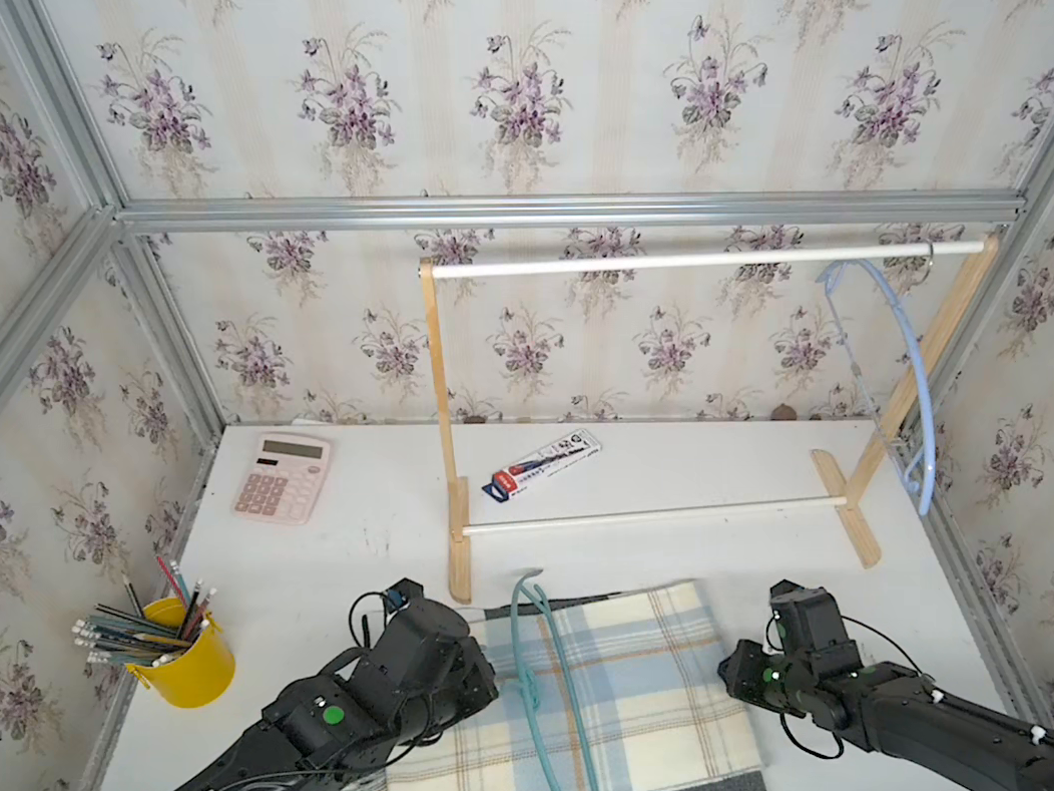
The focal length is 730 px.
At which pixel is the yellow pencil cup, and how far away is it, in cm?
(200, 677), 86.8 cm
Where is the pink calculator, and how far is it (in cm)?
(282, 479), 113.1 cm
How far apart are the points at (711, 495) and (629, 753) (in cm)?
43.7
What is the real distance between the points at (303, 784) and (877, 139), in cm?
97.4
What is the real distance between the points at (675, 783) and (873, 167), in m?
0.82
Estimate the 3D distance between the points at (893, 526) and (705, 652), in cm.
38.4
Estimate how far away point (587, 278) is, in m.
1.09
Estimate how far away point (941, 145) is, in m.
0.93
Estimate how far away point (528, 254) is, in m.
1.05
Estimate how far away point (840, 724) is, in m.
0.66
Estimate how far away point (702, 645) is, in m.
0.94
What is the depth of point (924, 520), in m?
1.12
